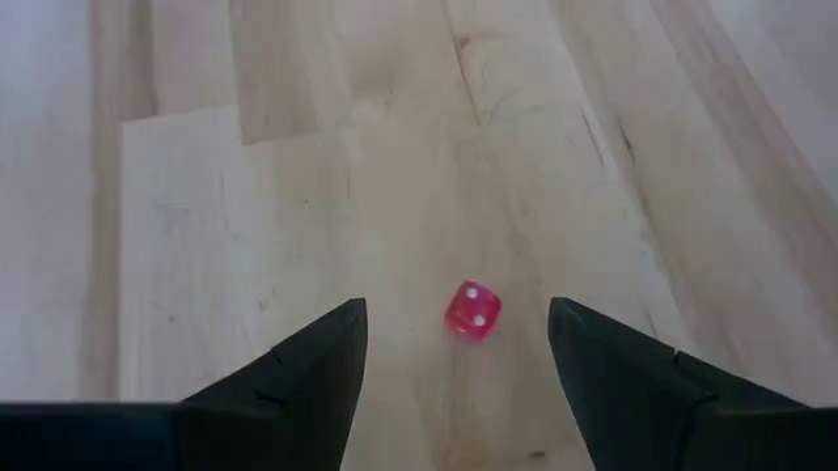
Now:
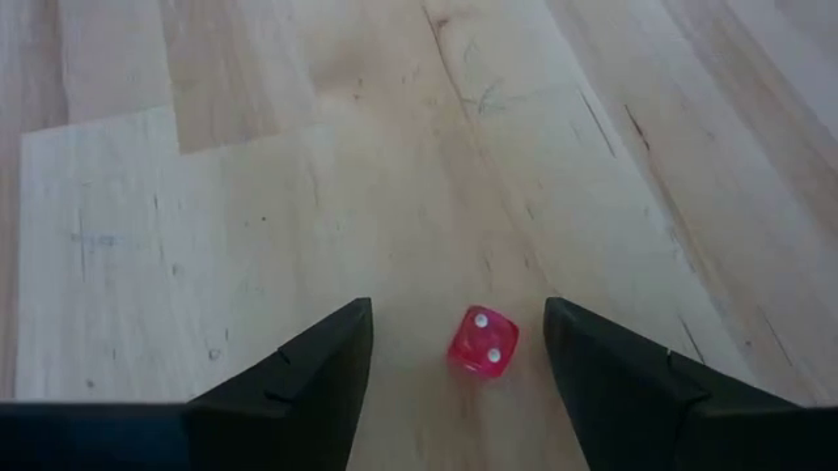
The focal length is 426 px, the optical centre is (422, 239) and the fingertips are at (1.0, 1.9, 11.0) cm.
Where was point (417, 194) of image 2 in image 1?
[430, 189]
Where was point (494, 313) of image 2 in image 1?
[482, 288]
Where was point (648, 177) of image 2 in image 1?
[630, 184]
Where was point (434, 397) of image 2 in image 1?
[429, 350]
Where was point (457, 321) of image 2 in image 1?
[453, 293]
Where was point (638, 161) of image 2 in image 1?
[623, 170]
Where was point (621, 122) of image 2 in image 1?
[612, 135]
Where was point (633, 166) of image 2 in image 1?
[618, 174]
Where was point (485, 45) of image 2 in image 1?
[501, 62]
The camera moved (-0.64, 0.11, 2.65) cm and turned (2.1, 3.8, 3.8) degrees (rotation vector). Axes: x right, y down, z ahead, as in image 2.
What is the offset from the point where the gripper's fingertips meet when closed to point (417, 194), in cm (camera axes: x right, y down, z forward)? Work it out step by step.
Match in image 1: (430, 189)
Lens distortion: small
Without the rotation = (430, 189) rotated by (-2.1, -3.8, -3.8) degrees = (399, 205)
Parallax in x = 399 - 417 = -18 px
Pixels from centre = 399 - 422 = -23 px
Depth = (focal length * move right - pixels from centre * move ahead) / parallax = (426 * (-0.64) - (-23) * 2.65) / (-18) = (-272.64 - (-60.95)) / (-18) = -211.69 / (-18) = 11.8 cm
Right of the camera = (x - centre x) * depth / focal length = (417 - 422) * 11.8 / 426 = -0.1 cm
Down from the camera = (y - centre y) * depth / focal length = (194 - 239) * 11.8 / 426 = -1.2 cm
Offset = (right, down, depth) - fingertips = (-0.1, -1.2, 11.8) - (1.0, 1.9, 11.0) = (-1.1, -3.1, 0.8) cm
Between the fingers? no
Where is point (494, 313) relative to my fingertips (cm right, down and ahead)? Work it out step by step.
Match in image 1: (482, 288)
Lens distortion: small
Without the rotation = (482, 288) rotated by (-2.1, -3.8, -3.8) degrees = (457, 300)
Parallax in x = 457 - 494 = -37 px
Pixels from centre = 457 - 422 = 35 px
Depth = (focal length * move right - pixels from centre * move ahead) / parallax = (426 * (-0.64) - 35 * 2.65) / (-37) = (-272.64 - 92.75) / (-37) = -365.39 / (-37) = 9.9 cm
Right of the camera = (x - centre x) * depth / focal length = (494 - 422) * 9.9 / 426 = 1.7 cm
Down from the camera = (y - centre y) * depth / focal length = (313 - 239) * 9.9 / 426 = 1.7 cm
Offset = (right, down, depth) - fingertips = (1.7, 1.7, 9.9) - (1.0, 1.9, 11.0) = (0.7, -0.2, -1.1) cm
Between the fingers? yes
